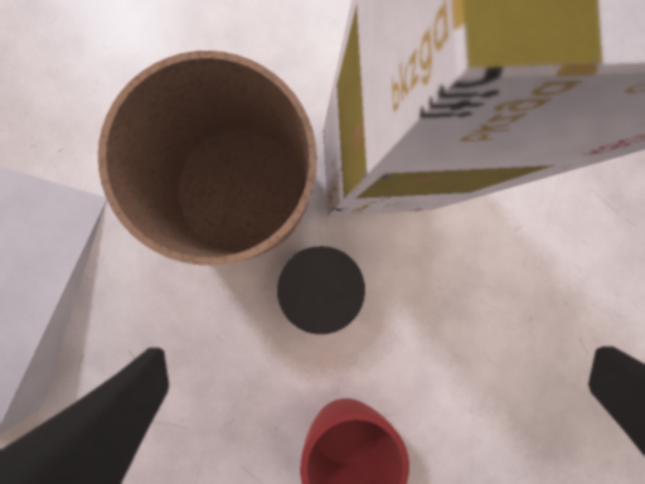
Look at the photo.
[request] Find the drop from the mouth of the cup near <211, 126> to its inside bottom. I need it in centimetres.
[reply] 8.3
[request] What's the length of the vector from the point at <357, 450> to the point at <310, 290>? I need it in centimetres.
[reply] 10.1
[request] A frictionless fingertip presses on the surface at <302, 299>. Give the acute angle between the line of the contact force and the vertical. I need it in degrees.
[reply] 0
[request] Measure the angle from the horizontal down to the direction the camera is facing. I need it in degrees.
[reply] 86
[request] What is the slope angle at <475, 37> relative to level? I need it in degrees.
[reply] 0
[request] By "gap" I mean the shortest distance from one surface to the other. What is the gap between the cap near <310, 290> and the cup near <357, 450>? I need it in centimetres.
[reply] 3.7
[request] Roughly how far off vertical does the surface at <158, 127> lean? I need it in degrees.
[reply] 1
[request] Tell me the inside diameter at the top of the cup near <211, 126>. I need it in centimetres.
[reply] 7.2
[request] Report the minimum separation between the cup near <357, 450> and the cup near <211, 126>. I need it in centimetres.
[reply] 8.6
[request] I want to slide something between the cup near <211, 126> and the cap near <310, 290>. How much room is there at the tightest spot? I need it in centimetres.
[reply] 0.9
